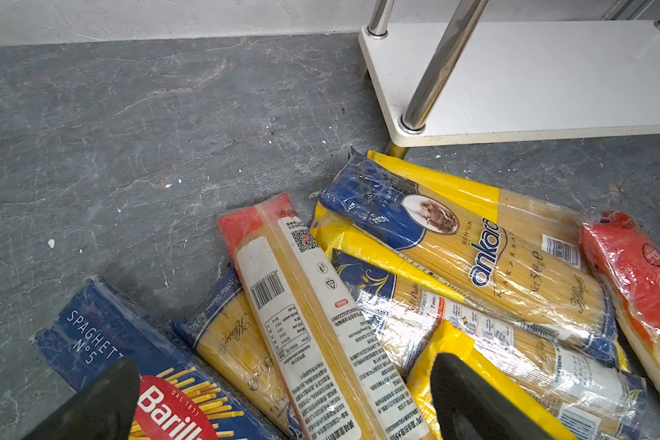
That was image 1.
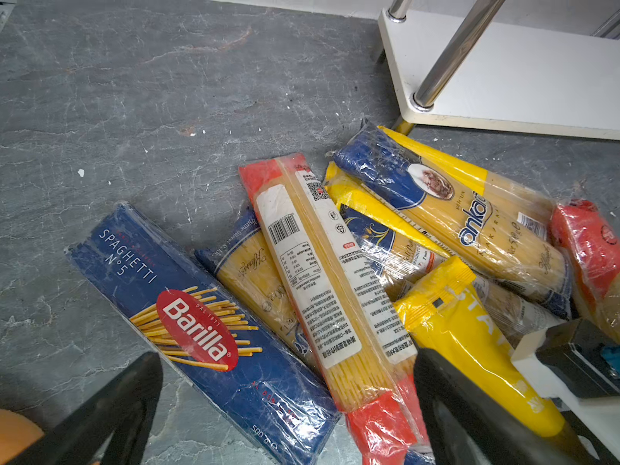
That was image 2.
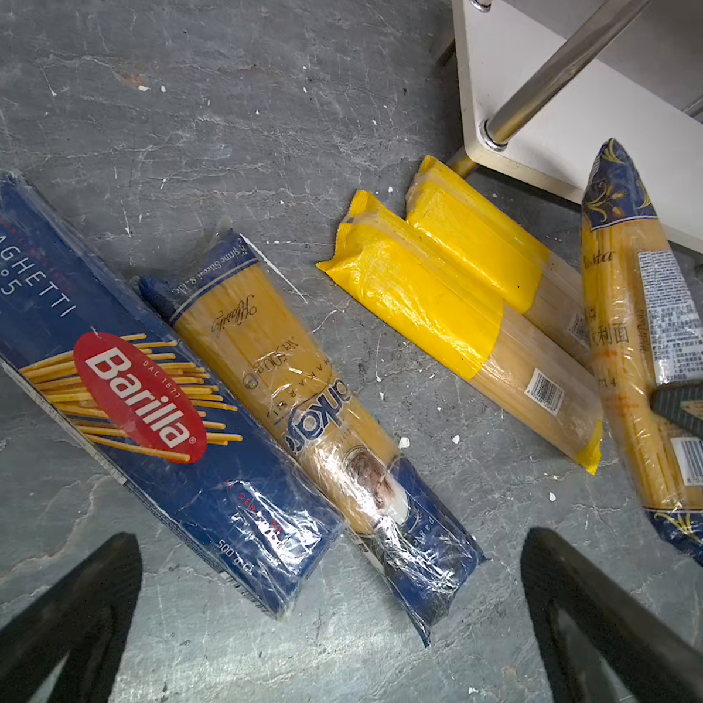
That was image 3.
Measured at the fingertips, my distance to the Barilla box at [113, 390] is 15 cm.
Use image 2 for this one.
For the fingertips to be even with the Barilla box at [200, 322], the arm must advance 10 cm.
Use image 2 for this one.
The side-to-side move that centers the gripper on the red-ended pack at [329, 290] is 4 cm to the right.
